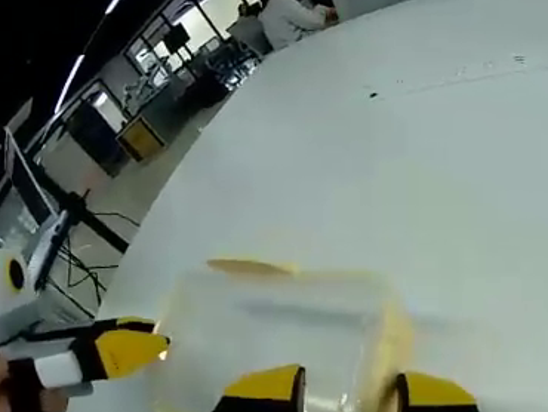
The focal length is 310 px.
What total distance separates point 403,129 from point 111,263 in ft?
9.92

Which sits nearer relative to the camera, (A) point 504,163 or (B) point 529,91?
(A) point 504,163

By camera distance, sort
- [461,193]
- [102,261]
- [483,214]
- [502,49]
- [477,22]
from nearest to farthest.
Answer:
[483,214] → [461,193] → [502,49] → [477,22] → [102,261]

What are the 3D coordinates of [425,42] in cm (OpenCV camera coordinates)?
(23.7, -28.2, 42.5)

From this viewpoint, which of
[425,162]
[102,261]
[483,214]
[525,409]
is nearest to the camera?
[525,409]

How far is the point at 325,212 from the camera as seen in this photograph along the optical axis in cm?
29.3

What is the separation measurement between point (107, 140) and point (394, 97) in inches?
239.85

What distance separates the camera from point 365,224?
25.2 centimetres

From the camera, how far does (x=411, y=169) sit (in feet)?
0.85

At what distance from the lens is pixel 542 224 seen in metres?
0.15

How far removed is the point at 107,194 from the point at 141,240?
5191 mm

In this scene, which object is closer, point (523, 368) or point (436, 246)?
point (523, 368)

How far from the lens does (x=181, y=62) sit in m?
4.59

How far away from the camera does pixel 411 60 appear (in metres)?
0.41

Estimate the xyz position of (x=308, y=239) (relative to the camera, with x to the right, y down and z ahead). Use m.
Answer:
(0.031, 0.030, 0.281)

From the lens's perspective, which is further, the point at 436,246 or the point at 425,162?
the point at 425,162

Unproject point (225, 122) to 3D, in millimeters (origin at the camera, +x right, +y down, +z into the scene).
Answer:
(-118, -194, 709)

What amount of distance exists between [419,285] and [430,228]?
0.05 meters

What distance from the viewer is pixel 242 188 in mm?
428

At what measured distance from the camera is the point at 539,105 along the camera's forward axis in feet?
0.68

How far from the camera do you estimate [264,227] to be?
1.101ft

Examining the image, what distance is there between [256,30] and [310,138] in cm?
200.0

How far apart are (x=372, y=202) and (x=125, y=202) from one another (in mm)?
4082
